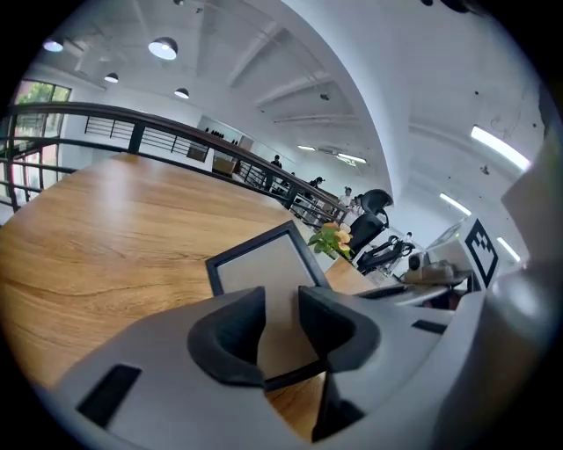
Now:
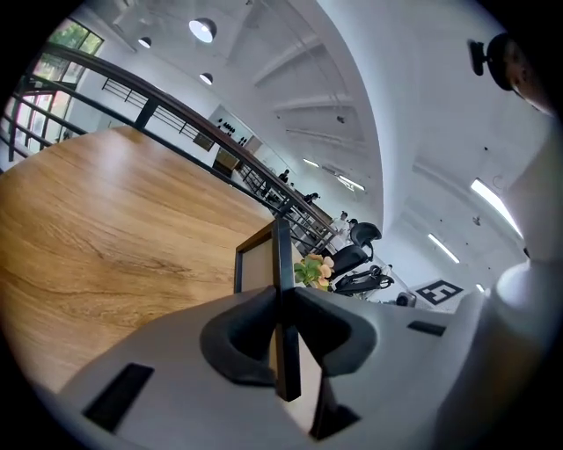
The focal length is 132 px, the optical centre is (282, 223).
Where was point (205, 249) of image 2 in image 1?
[224, 237]
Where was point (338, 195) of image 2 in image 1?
[341, 174]
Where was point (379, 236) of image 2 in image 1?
[391, 202]
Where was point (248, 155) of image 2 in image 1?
[245, 152]
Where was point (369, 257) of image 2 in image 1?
[385, 223]
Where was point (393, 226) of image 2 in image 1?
[403, 193]
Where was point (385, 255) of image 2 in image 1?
[401, 225]
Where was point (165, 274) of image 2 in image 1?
[190, 263]
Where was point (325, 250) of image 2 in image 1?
hidden
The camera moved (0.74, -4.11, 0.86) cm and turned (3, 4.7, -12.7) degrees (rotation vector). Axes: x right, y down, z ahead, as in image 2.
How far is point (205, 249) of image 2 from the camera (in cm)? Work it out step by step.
Same point in image 1: (224, 237)
Lens distortion: too large to triangulate
Depth: about 26.3 cm
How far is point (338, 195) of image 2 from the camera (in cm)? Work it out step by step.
Same point in image 1: (341, 174)
Lens distortion: small
Corrected for the turn = (341, 174) rotated by (-3, -4.7, 12.7) degrees = (336, 195)
Shift in x = 336 - 338 = -2 px, too small to triangulate
Depth: about 539.9 cm
